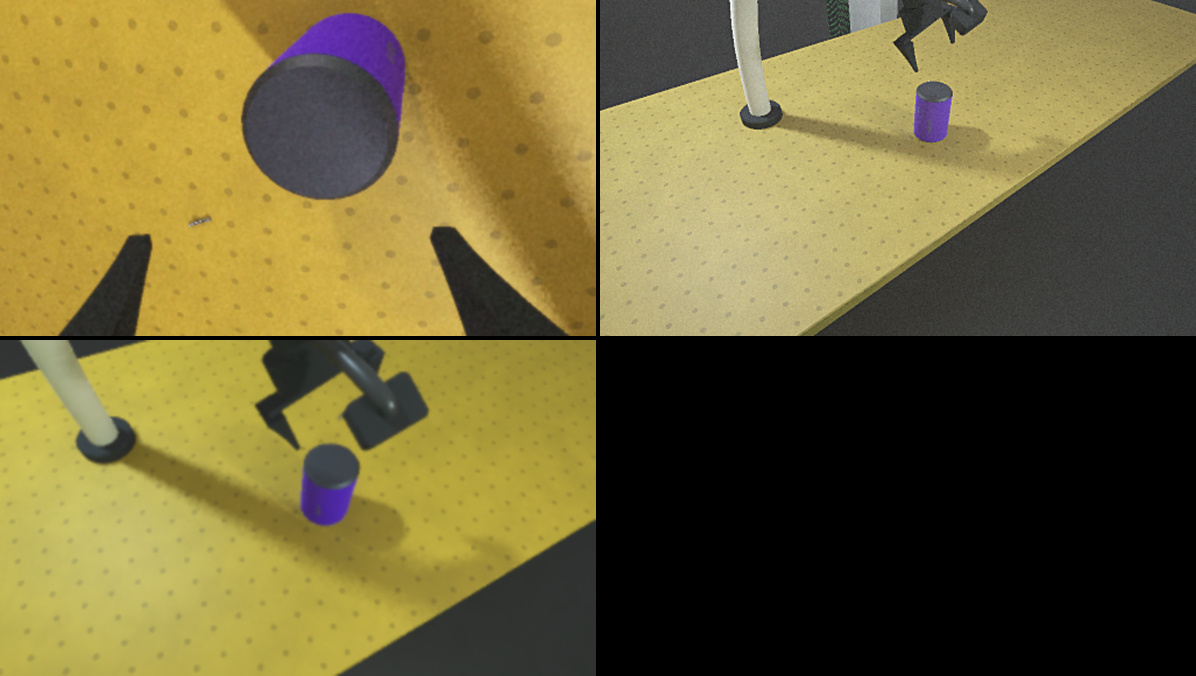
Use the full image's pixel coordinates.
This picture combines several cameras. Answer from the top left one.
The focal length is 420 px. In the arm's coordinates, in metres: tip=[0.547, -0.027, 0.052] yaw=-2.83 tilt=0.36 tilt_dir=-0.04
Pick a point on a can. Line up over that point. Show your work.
Can: pixel (328, 108)
Spot straight below the gripper: (333, 135)
Error right in the picture: about -0.003 m
Error up in the picture: about 0.013 m
Picture right, in the arm's axes = (cos(yaw), sin(yaw)) = (cos(-2.83), sin(-2.83)) = (-0.952, -0.307)
Picture up, in the arm's axes = (-sin(yaw), cos(yaw)) = (0.307, -0.952)
Move = error right * picture right + error up * picture up = -0.003 * (-0.952, -0.307) + 0.013 * (0.307, -0.952) = (0.007, -0.011) m
Target = tip + move = (0.547, -0.027) + (0.007, -0.011) = (0.554, -0.038) m
Length of the move = sqrt(0.007^2 + (-0.011)^2) = 0.013 m
Already lined up (within 0.02 m)? 0.013 < 0.02, so yes
